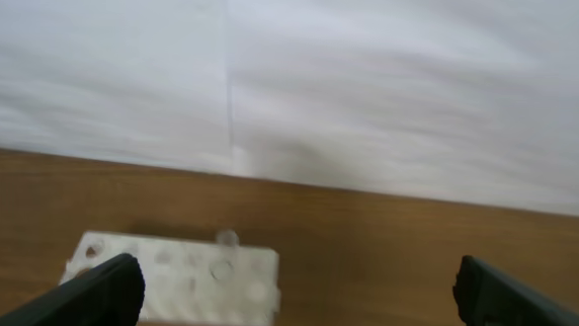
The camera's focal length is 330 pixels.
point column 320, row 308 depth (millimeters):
368
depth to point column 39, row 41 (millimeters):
339
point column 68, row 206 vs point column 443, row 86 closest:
point column 443, row 86
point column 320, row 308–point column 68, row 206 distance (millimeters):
337
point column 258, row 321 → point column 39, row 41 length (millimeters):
360
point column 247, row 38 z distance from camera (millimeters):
321
